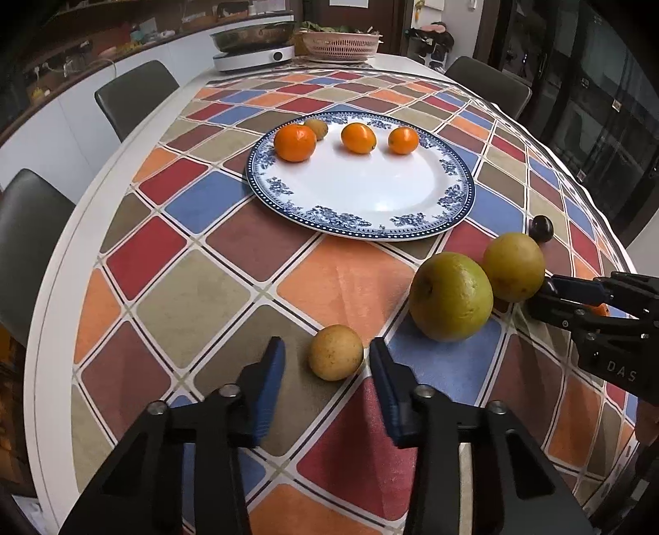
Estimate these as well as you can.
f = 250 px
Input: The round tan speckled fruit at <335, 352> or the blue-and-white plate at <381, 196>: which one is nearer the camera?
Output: Between the round tan speckled fruit at <335, 352> and the blue-and-white plate at <381, 196>, the one closer to the camera is the round tan speckled fruit.
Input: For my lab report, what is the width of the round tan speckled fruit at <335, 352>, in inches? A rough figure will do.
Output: For the round tan speckled fruit at <335, 352>, the width is 1 in.
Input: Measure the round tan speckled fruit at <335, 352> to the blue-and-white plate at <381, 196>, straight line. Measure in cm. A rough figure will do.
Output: The blue-and-white plate at <381, 196> lies at a distance from the round tan speckled fruit at <335, 352> of about 14 cm.
